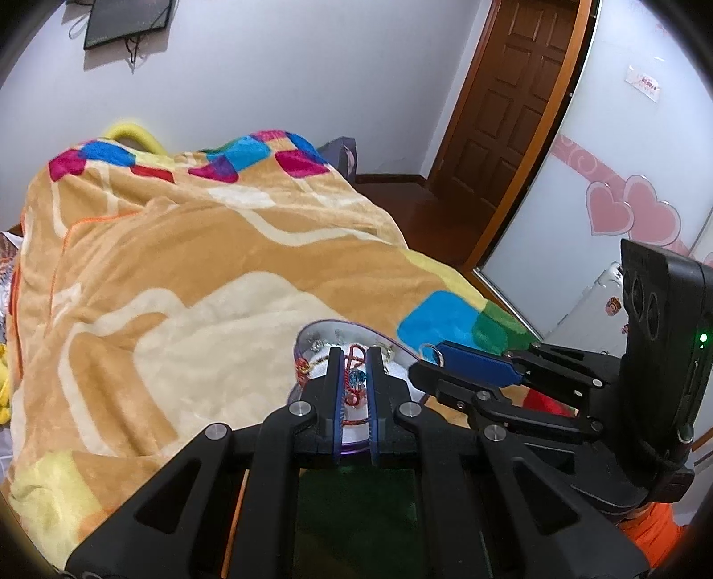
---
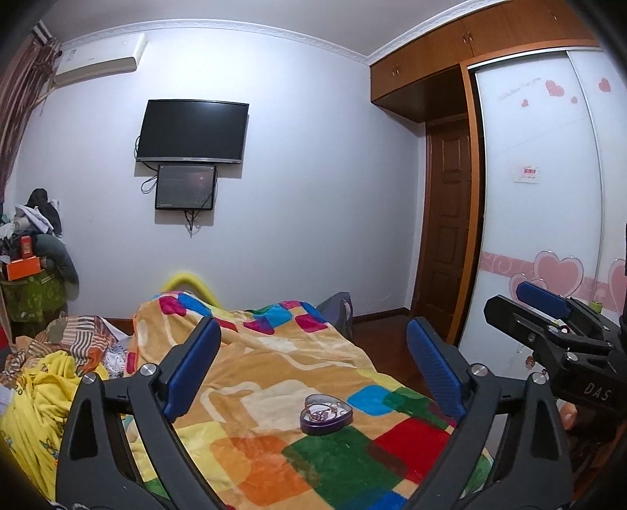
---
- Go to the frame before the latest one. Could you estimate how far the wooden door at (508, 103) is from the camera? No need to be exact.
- 1289 millimeters
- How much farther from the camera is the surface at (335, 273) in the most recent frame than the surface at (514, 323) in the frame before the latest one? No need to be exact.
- 1674 millimeters
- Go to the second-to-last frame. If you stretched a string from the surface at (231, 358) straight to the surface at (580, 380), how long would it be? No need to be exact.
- 236 millimeters
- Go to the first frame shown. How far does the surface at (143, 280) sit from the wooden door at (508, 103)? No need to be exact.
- 2015 millimeters
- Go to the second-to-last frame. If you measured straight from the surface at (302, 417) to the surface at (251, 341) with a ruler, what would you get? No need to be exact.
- 147 millimeters
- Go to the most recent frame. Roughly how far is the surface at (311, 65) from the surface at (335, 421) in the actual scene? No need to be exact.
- 2226 millimeters
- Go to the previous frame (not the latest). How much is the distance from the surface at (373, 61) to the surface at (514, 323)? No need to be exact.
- 1609 millimeters
